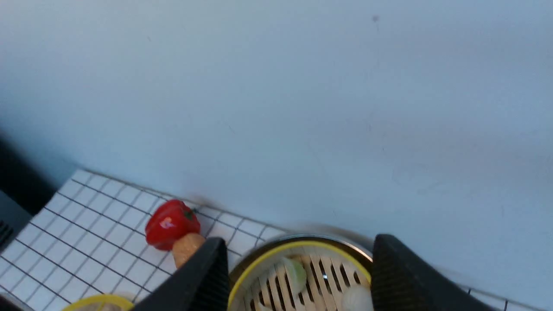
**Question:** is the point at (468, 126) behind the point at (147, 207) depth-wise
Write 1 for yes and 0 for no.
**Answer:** 0

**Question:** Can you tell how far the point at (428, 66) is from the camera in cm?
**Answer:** 33.6 cm

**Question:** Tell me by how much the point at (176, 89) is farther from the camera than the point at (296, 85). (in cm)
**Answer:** 10.2 cm

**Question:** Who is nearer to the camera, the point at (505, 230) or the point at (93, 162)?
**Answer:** the point at (505, 230)

